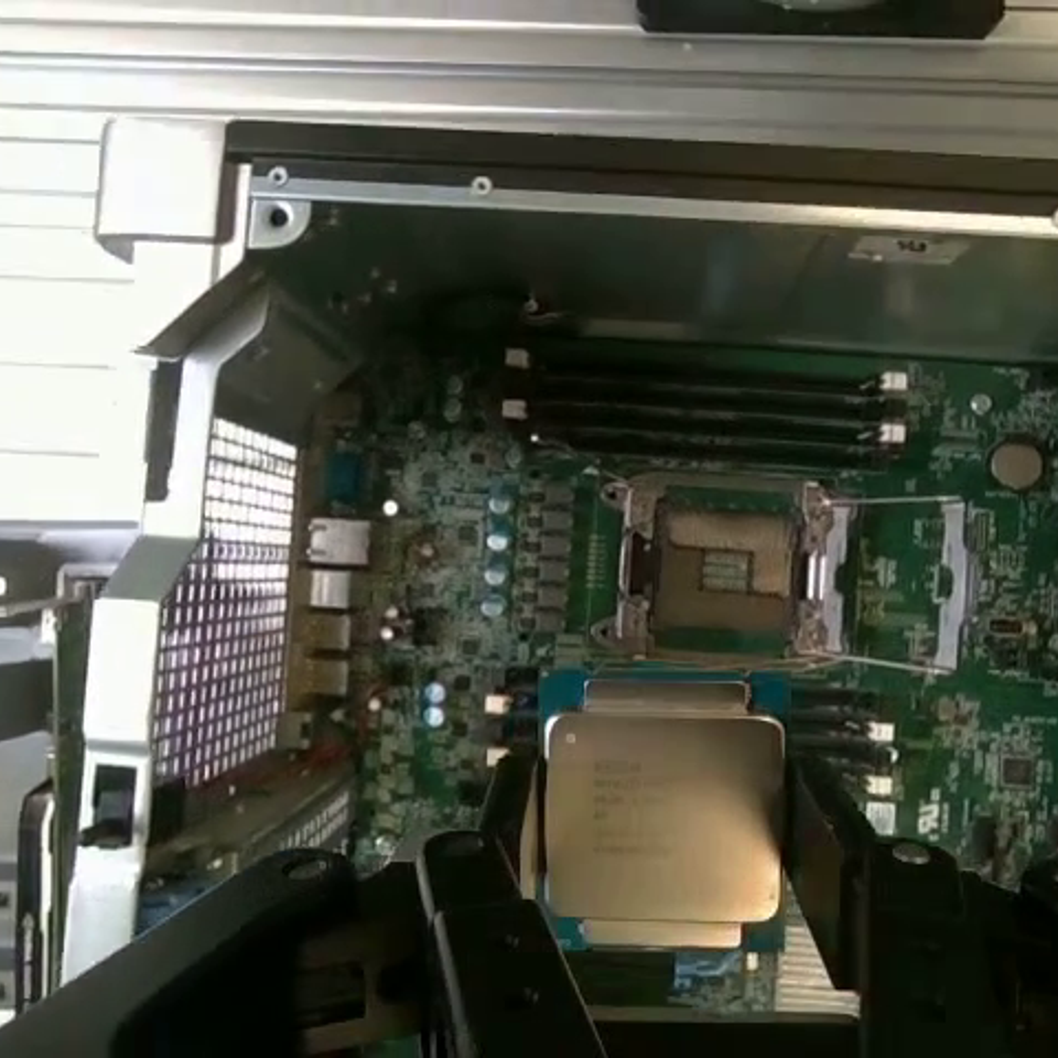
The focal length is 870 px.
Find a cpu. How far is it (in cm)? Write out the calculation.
Pixel: (666, 810)
Endpoints: (656, 679), (656, 948)
Size in pixels = 948 - 679 = 269 px
Physical size ~ 4.4 cm
Distance = focal length * physical size / size in pixels = 870 * 4.4 / 269 = 14.2 cm
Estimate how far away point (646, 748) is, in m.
0.14
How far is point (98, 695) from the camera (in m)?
0.21
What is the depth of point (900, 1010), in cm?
7.5
